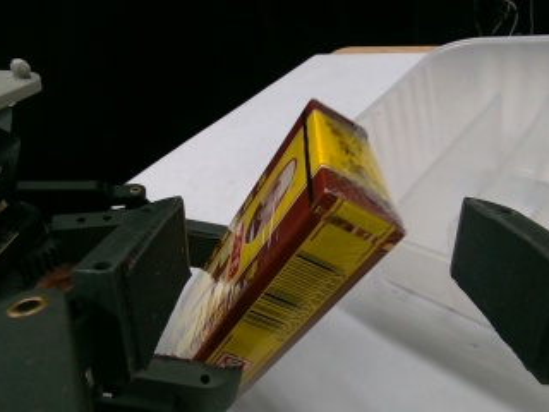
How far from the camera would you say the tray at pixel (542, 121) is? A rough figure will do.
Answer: Around 8 inches
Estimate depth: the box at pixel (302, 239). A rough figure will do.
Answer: Around 3 inches
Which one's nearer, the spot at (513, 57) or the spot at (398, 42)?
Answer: The spot at (513, 57)
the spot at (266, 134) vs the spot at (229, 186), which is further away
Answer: The spot at (266, 134)
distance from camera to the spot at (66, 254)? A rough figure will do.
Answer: Around 6 inches
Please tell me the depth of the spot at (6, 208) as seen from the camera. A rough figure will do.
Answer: Around 6 inches
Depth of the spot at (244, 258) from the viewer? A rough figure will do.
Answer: Around 4 inches
